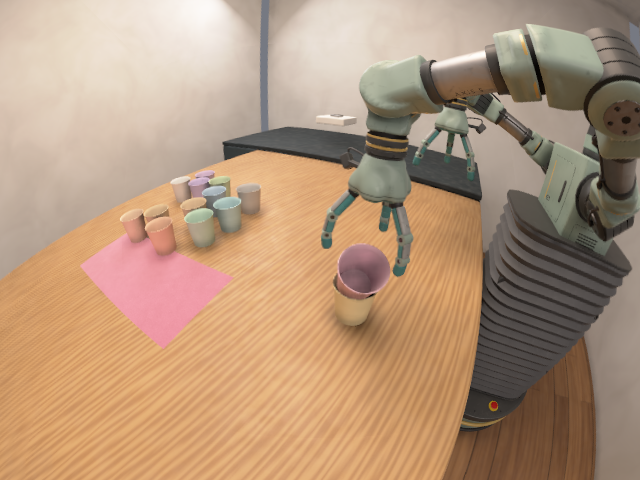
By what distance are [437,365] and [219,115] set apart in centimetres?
240.3

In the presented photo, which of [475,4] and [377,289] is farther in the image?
[475,4]

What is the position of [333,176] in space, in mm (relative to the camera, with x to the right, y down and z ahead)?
(64, -303, 1179)

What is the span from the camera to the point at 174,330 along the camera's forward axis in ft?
1.408

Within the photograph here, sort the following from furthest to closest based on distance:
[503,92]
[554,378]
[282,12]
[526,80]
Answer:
[282,12], [554,378], [503,92], [526,80]

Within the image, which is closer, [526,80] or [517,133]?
[526,80]

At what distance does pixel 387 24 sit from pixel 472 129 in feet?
3.628

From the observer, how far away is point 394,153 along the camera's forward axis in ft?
0.994

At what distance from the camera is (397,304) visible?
51.9 cm

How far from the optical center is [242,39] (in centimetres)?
180.0

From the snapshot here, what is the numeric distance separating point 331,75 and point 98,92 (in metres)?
1.917

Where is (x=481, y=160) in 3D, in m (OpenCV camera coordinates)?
(1.290, -0.635, 1.664)

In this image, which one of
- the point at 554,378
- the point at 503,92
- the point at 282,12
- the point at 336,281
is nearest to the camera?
the point at 503,92

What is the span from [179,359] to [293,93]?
99.49 inches

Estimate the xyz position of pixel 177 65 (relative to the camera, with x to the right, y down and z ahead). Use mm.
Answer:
(-1120, -1371, 1429)

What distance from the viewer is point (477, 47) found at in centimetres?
123.3

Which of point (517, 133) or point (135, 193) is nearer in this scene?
point (517, 133)

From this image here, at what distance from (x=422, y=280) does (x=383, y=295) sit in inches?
4.78

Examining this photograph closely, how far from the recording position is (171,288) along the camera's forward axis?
526 millimetres

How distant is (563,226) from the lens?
1.321ft

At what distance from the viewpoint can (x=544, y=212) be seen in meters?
0.518

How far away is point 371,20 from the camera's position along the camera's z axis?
1518 mm

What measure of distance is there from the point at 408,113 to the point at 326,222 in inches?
7.87
